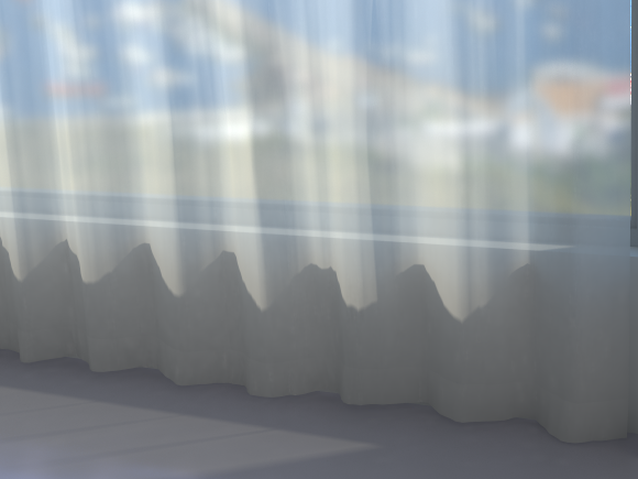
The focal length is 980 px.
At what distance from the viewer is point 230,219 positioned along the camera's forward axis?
308cm

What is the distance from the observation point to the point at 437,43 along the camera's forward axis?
257cm

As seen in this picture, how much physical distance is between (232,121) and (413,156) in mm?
579

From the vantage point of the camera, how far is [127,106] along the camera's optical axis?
3.16 m

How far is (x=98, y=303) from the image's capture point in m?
3.31

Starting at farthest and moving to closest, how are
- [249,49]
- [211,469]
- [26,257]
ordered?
1. [26,257]
2. [249,49]
3. [211,469]

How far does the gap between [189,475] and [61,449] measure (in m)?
0.44

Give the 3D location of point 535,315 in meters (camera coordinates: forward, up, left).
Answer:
(2.68, -0.21, -0.60)

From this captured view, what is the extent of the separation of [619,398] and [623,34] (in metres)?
0.96

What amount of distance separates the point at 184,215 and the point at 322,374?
657 millimetres

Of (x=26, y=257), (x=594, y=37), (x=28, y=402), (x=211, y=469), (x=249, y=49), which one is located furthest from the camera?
(x=26, y=257)

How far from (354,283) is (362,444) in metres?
0.45

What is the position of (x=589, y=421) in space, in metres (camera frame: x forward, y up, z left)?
(2.60, -0.49, -0.72)

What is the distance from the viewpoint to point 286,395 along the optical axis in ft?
10.1

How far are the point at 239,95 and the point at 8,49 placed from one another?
892mm

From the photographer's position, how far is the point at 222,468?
104 inches

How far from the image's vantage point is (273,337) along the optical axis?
3005 millimetres

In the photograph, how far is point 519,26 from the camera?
2514 millimetres

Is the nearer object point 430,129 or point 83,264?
point 430,129

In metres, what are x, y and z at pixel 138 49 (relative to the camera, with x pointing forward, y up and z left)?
(3.07, 0.60, 0.56)

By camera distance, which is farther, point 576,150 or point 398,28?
point 398,28

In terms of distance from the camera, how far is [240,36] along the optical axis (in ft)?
9.24

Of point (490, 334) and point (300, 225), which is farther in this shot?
point (300, 225)
